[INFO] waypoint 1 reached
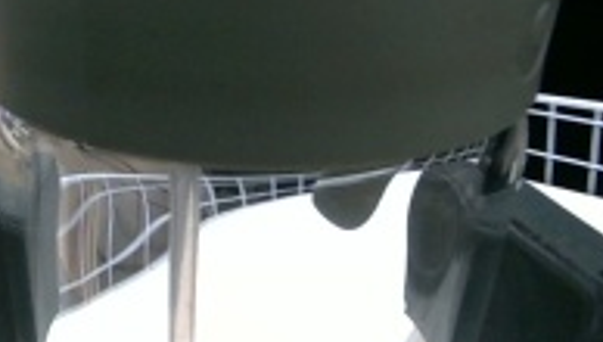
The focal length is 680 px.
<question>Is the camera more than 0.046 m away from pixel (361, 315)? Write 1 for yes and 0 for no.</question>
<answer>1</answer>
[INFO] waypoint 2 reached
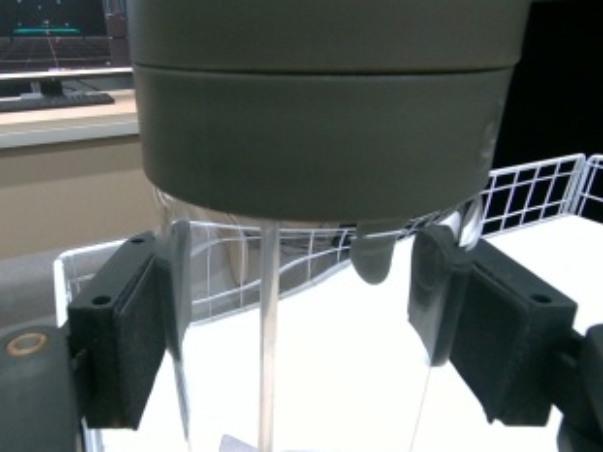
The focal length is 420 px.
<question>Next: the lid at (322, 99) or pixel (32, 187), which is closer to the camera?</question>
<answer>the lid at (322, 99)</answer>
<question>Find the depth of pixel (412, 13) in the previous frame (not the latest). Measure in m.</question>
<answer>0.056 m</answer>
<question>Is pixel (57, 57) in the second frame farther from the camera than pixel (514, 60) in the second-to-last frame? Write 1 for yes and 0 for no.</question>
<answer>1</answer>
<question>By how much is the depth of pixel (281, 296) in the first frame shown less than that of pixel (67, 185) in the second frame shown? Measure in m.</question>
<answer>1.184 m</answer>
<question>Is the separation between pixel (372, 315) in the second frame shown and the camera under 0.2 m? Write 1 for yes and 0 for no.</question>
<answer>1</answer>
